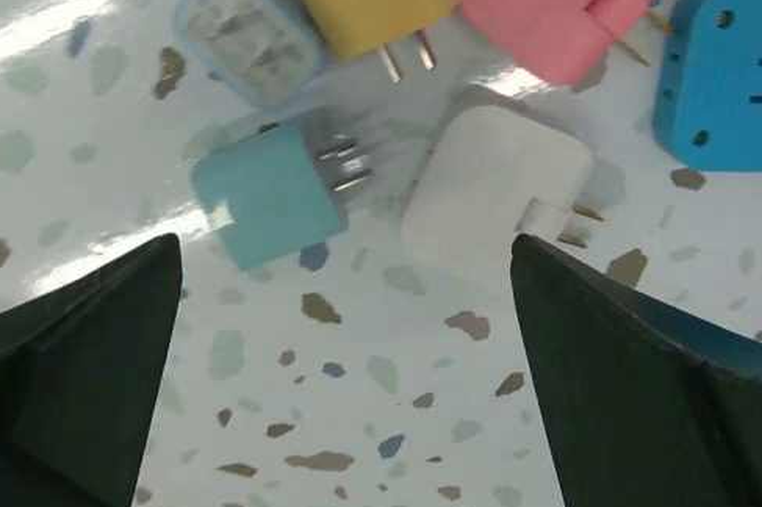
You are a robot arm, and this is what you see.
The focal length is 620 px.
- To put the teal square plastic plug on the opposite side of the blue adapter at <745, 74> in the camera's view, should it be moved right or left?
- Right.
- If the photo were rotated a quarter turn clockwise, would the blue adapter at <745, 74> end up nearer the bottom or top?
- Bottom.
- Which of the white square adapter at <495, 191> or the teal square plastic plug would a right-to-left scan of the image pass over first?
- The white square adapter.
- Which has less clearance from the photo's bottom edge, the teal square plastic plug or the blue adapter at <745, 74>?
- The teal square plastic plug.
